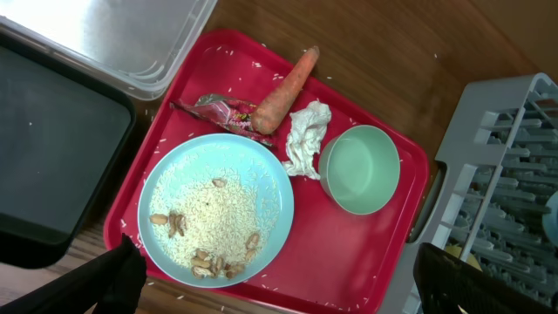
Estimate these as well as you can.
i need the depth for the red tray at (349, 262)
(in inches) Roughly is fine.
Approximately 17 in.

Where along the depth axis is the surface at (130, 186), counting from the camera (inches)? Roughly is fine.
12 in.

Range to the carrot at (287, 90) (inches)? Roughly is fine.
Looks like 14 in.

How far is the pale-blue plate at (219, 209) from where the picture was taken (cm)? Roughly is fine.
Approximately 35 cm.

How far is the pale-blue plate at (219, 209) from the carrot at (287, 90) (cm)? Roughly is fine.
They're about 17 cm apart.

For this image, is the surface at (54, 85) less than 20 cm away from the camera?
No

